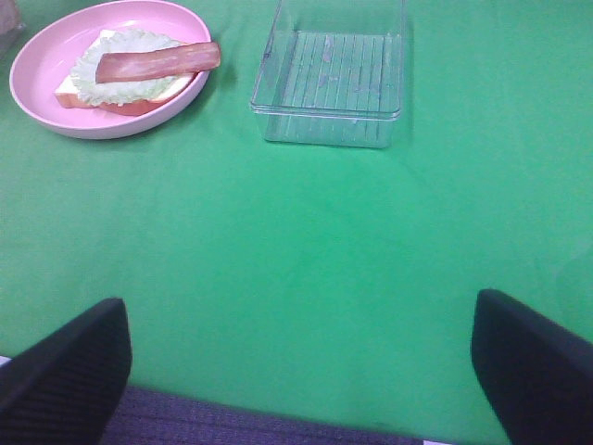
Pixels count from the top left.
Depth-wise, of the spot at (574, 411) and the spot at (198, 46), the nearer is the spot at (574, 411).
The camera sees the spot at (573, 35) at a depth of 0.485 meters.
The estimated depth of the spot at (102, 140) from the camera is 0.444 meters.
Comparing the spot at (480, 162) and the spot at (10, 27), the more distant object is the spot at (10, 27).
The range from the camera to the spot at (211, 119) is 0.451 meters.
